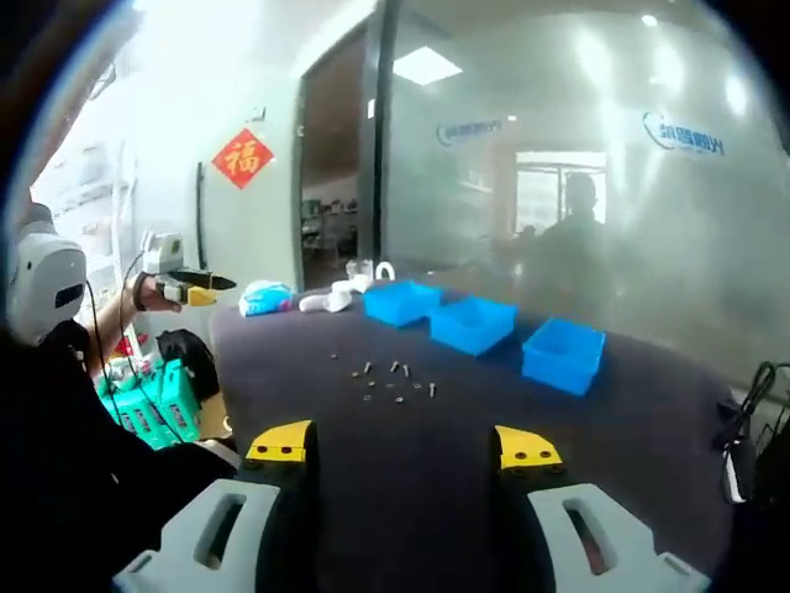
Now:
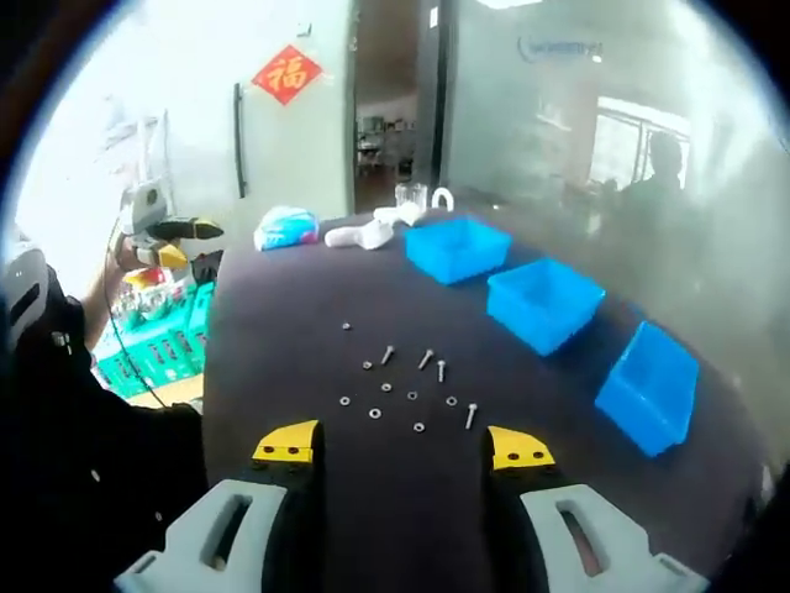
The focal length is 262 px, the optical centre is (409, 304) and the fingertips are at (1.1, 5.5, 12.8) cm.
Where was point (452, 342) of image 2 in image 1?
[409, 358]
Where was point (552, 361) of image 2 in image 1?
[484, 357]
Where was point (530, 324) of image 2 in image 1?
[462, 335]
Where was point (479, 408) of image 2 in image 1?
[437, 386]
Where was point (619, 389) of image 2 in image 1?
[536, 357]
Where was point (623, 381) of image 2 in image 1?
[537, 350]
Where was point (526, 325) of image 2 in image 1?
[460, 337]
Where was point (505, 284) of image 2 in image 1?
[441, 315]
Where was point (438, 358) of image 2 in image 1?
[403, 364]
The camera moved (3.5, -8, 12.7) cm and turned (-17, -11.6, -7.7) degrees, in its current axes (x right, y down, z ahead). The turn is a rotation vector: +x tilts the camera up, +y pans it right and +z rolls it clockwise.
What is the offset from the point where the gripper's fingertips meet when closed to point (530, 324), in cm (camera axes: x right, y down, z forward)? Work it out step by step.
In image 1: (462, 335)
Lens distortion: small
With the camera's turn undone = (462, 335) rotated by (17, 11.6, 7.7) degrees = (521, 267)
Parallax in y = 267 − 324 = -57 px
Pixels from centre = 267 − 304 = -37 px
Depth = (focal length × move down − pixels from centre × move ahead) / parallax = (262 × (-8) − (-37) × 12.7) / (-57) = (-2096 − (-469.9)) / (-57) = -1626.1 / (-57) = 28.5 cm
Right of the camera ≈ 14.2 cm
Down from the camera ≈ 2.3 cm
From the fingertips = (right, down, depth) − fingertips = (14.2, 2.3, 28.5) − (1.1, 5.5, 12.8) = (13.1, -3.2, 15.7) cm
Between the fingers? no
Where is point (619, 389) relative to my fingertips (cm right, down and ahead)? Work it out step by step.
In image 1: (536, 357)
Lens distortion: too large to triangulate
Depth ≈ 18.9 cm
Right of the camera ≈ 20.9 cm
Down from the camera ≈ 8.5 cm
From the fingertips = (right, down, depth) − fingertips = (20.9, 8.5, 18.9) − (1.1, 5.5, 12.8) = (19.8, 3.0, 6.1) cm
Between the fingers? no
